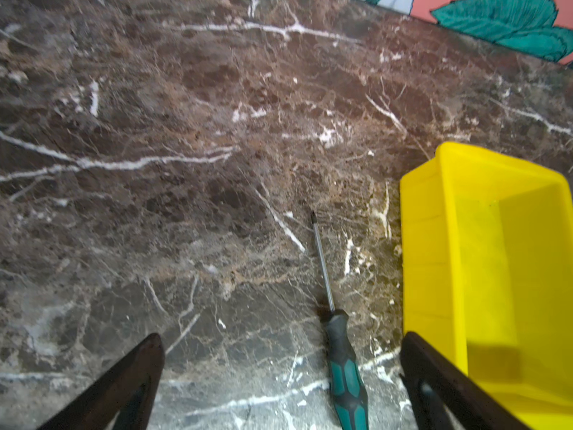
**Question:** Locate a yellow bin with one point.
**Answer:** (x=423, y=261)

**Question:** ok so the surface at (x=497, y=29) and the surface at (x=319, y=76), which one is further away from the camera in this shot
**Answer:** surface at (x=497, y=29)

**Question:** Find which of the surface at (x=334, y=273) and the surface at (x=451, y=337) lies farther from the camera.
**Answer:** surface at (x=334, y=273)

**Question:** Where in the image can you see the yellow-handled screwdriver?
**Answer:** Not found.

